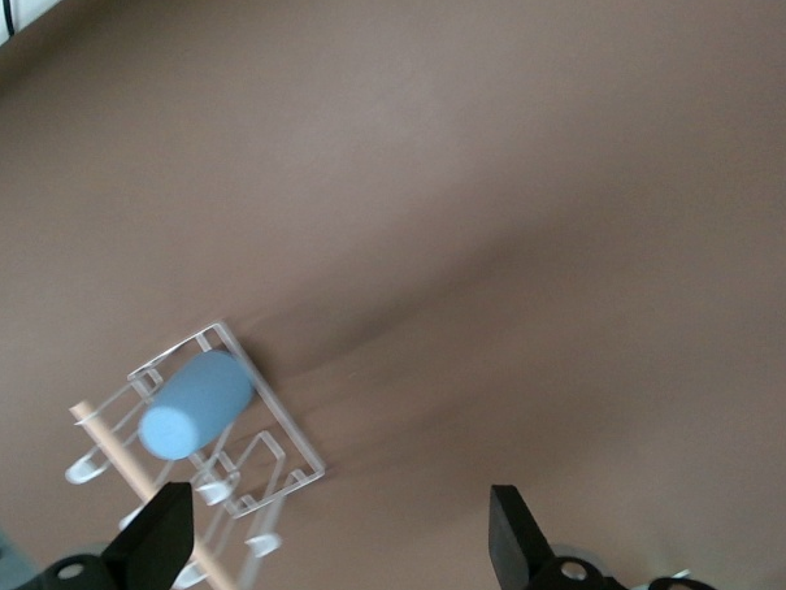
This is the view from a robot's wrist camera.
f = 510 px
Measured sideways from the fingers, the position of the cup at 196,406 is 5.9 inches left.
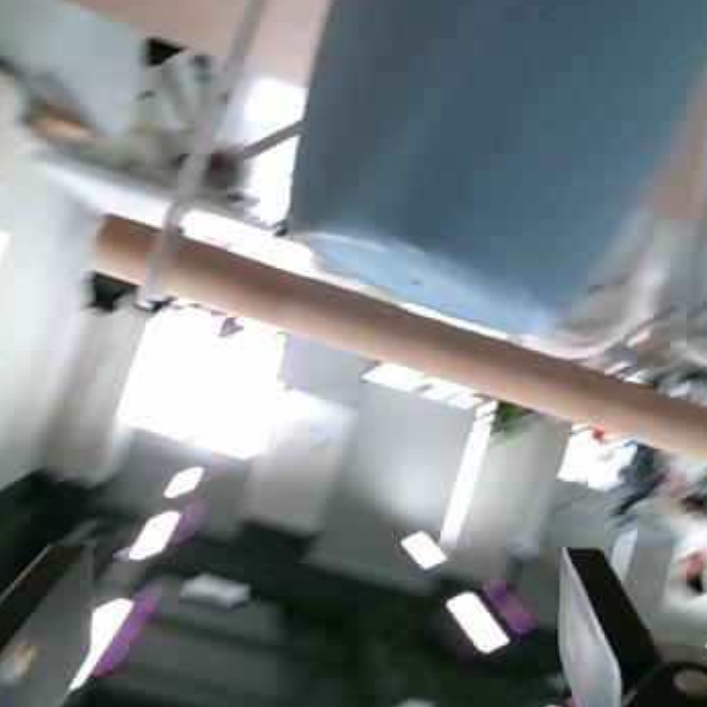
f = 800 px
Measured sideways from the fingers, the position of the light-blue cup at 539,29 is 1.4 inches right.
